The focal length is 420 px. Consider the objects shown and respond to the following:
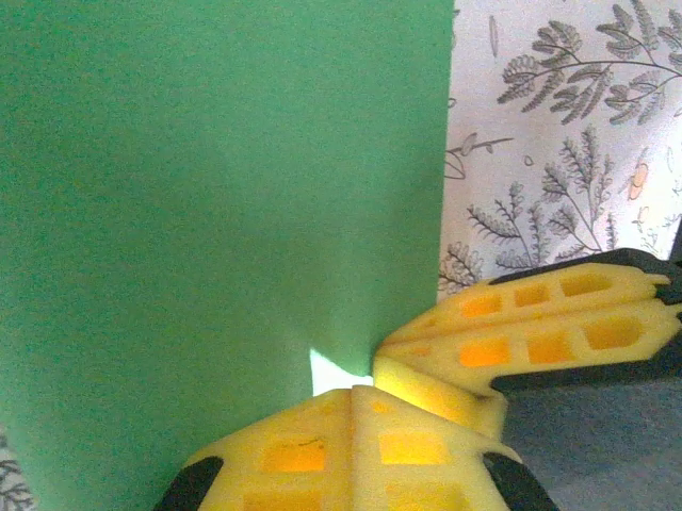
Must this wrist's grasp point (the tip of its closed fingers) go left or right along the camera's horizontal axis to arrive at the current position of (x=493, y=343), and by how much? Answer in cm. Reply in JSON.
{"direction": "right", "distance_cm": 3.0}

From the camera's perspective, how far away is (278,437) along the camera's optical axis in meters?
0.071

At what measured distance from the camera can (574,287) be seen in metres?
0.099

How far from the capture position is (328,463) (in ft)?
0.205

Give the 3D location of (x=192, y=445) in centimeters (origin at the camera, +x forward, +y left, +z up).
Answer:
(7.7, 2.9, -3.6)

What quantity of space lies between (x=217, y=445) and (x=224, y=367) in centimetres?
1.4

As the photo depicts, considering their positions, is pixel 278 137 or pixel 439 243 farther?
pixel 439 243

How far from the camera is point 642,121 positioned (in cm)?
14.1

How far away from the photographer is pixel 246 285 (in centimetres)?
7.5

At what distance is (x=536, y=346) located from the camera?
3.31 inches

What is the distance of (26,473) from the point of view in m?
0.069

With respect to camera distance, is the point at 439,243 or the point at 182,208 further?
the point at 439,243

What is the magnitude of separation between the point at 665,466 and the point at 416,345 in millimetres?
49

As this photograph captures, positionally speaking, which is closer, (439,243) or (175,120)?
(175,120)

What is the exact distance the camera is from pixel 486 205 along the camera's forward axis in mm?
112

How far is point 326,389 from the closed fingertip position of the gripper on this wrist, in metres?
0.007

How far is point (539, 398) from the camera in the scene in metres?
0.069

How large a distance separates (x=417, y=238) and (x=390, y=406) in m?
0.041

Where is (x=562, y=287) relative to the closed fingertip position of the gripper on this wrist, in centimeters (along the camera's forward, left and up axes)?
(0.5, -5.0, 2.7)

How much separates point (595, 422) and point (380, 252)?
0.171ft

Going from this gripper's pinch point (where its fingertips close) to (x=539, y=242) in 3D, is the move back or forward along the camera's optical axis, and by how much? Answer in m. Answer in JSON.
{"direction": "forward", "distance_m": 0.037}

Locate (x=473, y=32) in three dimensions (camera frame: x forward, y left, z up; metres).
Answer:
(0.091, -0.029, 0.050)

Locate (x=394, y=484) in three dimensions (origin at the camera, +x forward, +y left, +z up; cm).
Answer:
(5.8, -0.7, -3.2)

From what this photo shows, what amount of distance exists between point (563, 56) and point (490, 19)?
0.099ft

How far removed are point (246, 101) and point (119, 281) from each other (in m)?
0.034
